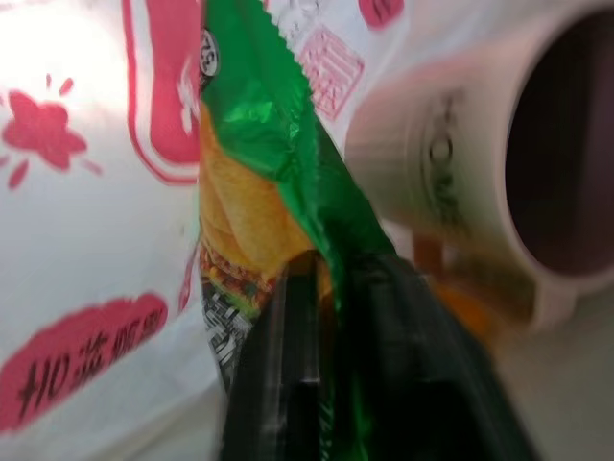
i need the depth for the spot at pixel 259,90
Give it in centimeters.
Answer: I'd say 9.7 centimetres.
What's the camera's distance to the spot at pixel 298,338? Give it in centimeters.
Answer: 6.5 centimetres.
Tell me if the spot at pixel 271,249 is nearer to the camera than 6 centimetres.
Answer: no
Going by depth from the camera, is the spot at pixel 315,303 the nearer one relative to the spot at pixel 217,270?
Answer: yes
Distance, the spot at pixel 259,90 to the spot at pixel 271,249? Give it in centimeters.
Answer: Roughly 4.2 centimetres.
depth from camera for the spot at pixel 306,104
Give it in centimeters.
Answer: That's 9.2 centimetres.
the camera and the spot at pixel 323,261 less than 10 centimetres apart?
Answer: yes
